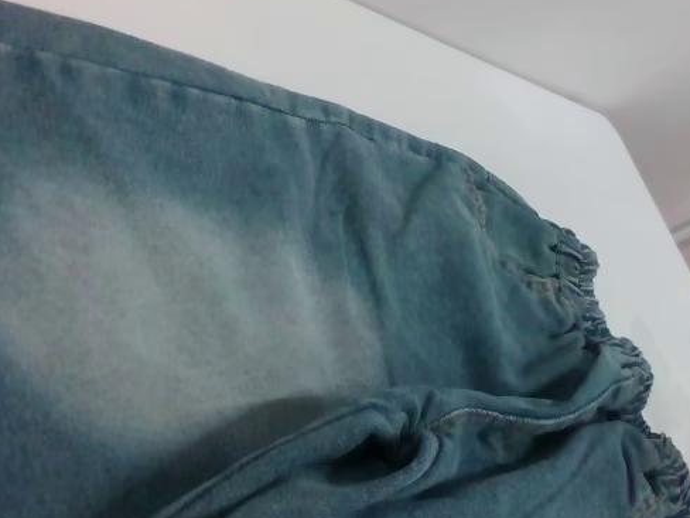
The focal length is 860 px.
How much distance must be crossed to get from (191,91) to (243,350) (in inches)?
4.63

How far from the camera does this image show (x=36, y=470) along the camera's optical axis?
0.232 m

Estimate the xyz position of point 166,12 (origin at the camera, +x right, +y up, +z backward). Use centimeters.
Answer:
(-7.8, 10.8, -37.9)

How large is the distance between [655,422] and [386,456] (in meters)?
0.331

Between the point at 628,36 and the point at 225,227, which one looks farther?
the point at 628,36

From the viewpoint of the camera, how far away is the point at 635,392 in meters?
0.458

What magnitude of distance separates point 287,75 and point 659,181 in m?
0.723

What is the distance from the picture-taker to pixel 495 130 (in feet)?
1.959

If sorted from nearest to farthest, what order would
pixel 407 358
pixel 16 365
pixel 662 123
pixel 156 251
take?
pixel 16 365, pixel 156 251, pixel 407 358, pixel 662 123

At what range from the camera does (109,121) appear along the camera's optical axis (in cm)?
31.6

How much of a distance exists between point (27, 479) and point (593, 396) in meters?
0.287

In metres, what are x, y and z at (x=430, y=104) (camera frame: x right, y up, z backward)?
(0.053, 0.097, -0.538)

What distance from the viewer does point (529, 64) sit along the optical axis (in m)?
0.663

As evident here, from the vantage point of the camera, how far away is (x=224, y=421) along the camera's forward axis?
0.287 m

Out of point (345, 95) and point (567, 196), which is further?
point (567, 196)

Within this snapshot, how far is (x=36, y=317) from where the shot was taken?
25.4 centimetres

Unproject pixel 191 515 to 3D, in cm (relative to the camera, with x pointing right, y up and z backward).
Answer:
(-4.1, -6.9, -23.2)

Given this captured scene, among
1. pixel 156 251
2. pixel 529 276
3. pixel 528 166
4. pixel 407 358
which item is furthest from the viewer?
pixel 528 166

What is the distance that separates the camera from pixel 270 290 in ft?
1.103

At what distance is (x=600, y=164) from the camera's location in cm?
73.7

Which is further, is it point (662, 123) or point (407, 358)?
point (662, 123)

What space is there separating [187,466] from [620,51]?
547mm

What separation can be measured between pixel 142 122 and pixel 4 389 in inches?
5.03
